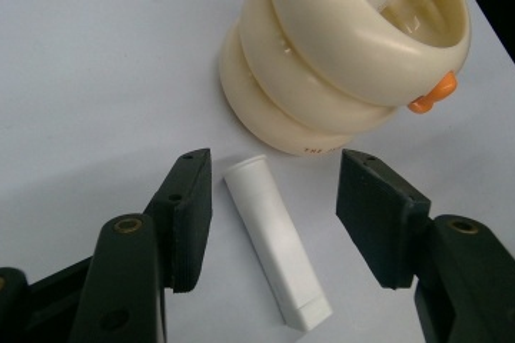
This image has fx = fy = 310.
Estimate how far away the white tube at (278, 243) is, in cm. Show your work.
Real span ≈ 2.4 cm
Edge pixels: (256, 253), (298, 235)
Apparent span = √((298 - 256)² + (253 - 235)²) = 46 px
Distance = focal length × real span / apparent span = 310 × 2.4 / 46 = 16.2 cm
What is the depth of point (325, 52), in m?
0.119
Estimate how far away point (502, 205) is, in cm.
28.7
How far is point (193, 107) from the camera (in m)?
0.180
